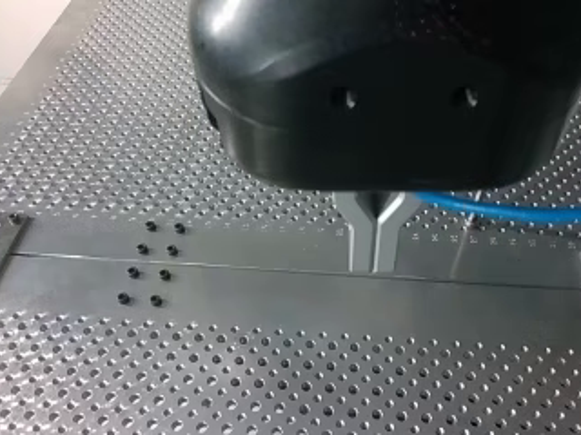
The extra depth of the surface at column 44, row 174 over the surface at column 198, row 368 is 6.7 in.
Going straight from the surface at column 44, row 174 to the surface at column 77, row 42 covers 10.9 in.
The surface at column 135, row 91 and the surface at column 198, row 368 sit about 16.6 in from each other.
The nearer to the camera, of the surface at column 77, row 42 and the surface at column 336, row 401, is the surface at column 336, row 401.
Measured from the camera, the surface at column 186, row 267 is 21.8 in away.
